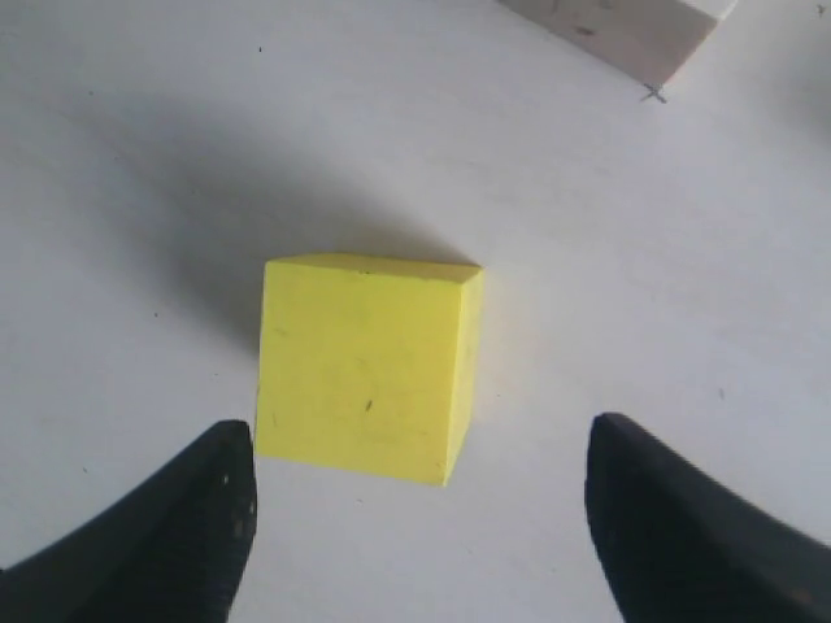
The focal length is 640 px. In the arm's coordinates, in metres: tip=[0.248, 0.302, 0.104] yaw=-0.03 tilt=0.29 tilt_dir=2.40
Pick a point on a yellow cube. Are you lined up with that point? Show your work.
Yellow cube: pixel (370, 338)
Spot straight below the gripper: (465, 367)
Error right in the picture ~ -0.027 m
Error up in the picture ~ 0.007 m
Picture right, in the arm's axes = (cos(yaw), sin(yaw)) = (cos(-0.03), sin(-0.03)) = (1.000, -0.030)
Picture up, in the arm's axes = (-sin(yaw), cos(yaw)) = (0.030, 1.000)
Move = error right * picture right + error up * picture up = -0.027 * (1.000, -0.030) + 0.007 * (0.030, 1.000) = (-0.027, 0.008) m
Target = tip + move = (0.248, 0.302) + (-0.027, 0.008) = (0.221, 0.310) m
Distance to move = sqrt((-0.027)**2 + 0.008**2) = 0.028 m
Lined up (within 0.02 m)? 0.028 >= 0.02, so no
